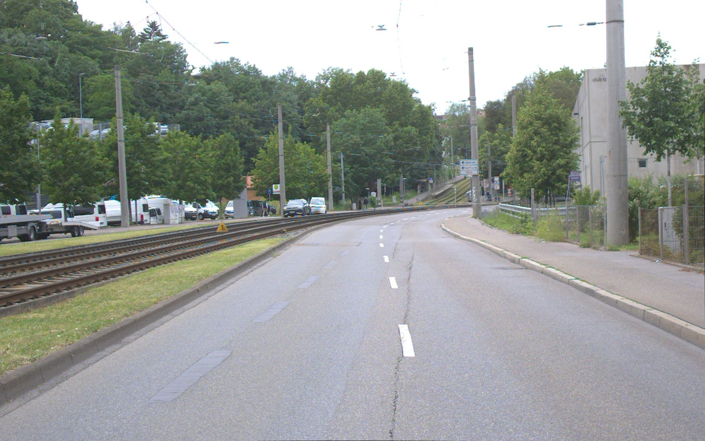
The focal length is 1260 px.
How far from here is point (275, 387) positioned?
10165mm

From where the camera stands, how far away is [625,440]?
314 inches

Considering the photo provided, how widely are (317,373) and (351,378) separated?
15.2 inches

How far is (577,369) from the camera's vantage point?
11.3m

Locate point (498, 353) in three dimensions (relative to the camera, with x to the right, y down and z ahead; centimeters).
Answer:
(144, 133, 1221)

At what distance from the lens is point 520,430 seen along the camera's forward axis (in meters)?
8.38

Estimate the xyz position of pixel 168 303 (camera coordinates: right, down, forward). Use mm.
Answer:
(-2436, 1163, 16880)

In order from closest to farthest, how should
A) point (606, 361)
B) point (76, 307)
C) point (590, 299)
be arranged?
point (606, 361) < point (76, 307) < point (590, 299)

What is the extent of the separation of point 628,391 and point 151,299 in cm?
933

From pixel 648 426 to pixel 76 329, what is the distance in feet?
23.9

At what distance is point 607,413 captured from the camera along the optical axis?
8.96 metres

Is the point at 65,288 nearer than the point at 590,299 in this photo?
No

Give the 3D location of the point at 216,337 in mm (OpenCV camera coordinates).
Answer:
(-1445, 1306, 13622)

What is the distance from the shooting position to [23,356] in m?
11.2

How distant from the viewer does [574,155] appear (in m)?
58.0

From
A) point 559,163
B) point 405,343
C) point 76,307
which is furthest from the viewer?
point 559,163

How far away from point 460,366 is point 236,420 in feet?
10.8

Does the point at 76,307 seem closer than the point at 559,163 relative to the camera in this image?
Yes

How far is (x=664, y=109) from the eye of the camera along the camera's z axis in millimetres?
32130

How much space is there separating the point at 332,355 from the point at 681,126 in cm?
2134

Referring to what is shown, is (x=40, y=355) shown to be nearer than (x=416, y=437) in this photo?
No

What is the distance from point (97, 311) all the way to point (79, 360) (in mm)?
5289

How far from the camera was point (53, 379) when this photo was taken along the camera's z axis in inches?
407
